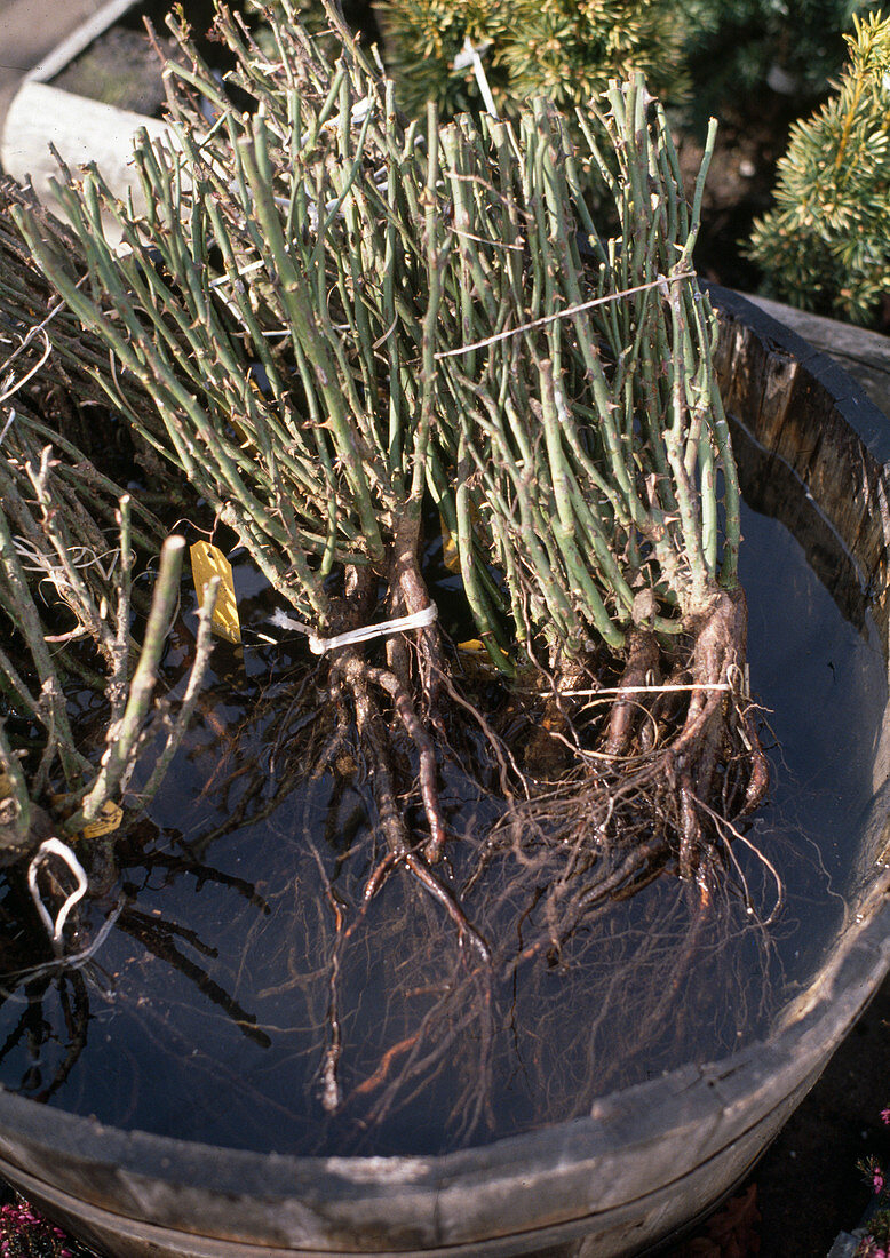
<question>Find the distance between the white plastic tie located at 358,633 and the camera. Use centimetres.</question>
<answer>86.4 cm</answer>
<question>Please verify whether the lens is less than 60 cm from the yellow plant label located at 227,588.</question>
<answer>no</answer>
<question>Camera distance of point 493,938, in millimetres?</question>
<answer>791 mm</answer>
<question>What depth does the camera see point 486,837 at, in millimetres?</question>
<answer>831 mm</answer>
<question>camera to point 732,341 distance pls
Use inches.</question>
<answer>40.7 in</answer>
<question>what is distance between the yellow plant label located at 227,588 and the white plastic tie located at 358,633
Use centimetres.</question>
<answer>10.5 cm</answer>
